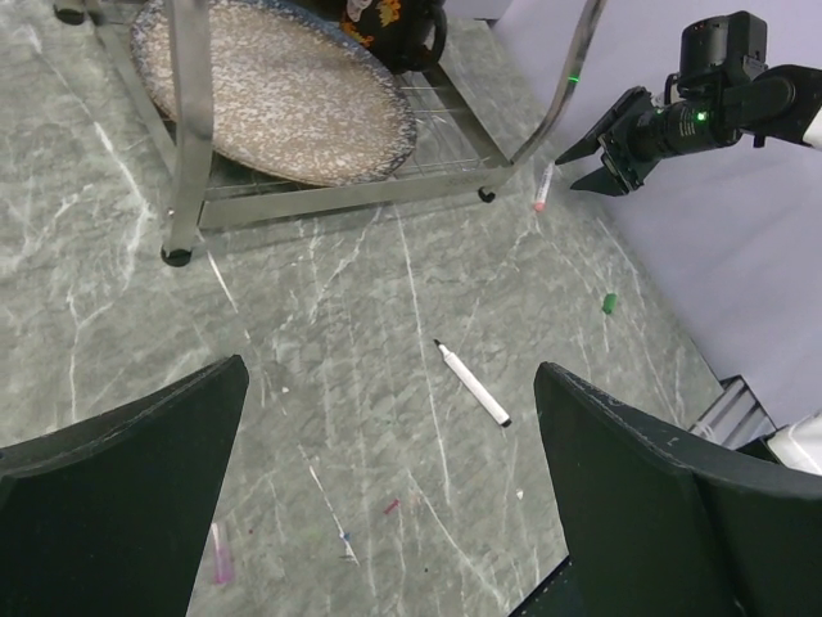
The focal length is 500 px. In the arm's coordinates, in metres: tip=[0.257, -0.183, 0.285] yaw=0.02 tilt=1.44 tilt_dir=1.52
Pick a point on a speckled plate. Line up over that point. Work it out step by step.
Speckled plate: at (270, 90)
Spot straight below the gripper: (221, 507)
Error right in the image ~ -0.039 m (measured in the arm's xy plane; from this camera angle, the point appears right of the landing spot)
Error up in the image ~ 0.370 m
Image right, in the arm's axes = (cos(yaw), sin(yaw)) = (cos(0.02), sin(0.02)) = (1.000, 0.020)
Image up, in the arm's axes = (-sin(yaw), cos(yaw)) = (-0.020, 1.000)
Move = error right * image right + error up * image up = -0.039 * (1.000, 0.020) + 0.370 * (-0.020, 1.000) = (-0.046, 0.369) m
New position = tip + move = (0.257, -0.183) + (-0.046, 0.369) = (0.211, 0.186) m
Length of the move = sqrt((-0.046)**2 + 0.369**2) = 0.372 m
Lined up to begin with (within 0.02 m)? 0.372 >= 0.02, so no
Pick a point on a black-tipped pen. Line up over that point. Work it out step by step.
Black-tipped pen: at (470, 383)
Spot straight below the gripper: (221, 507)
Error right in the image ~ 0.212 m
Error up in the image ~ 0.135 m
Image right, in the arm's axes = (cos(yaw), sin(yaw)) = (cos(0.02), sin(0.02)) = (1.000, 0.020)
Image up, in the arm's axes = (-sin(yaw), cos(yaw)) = (-0.020, 1.000)
Move = error right * image right + error up * image up = 0.212 * (1.000, 0.020) + 0.135 * (-0.020, 1.000) = (0.209, 0.139) m
New position = tip + move = (0.257, -0.183) + (0.209, 0.139) = (0.466, -0.044) m
Length of the move = sqrt(0.209**2 + 0.139**2) = 0.251 m
Lined up to begin with (within 0.02 m)? 0.251 >= 0.02, so no
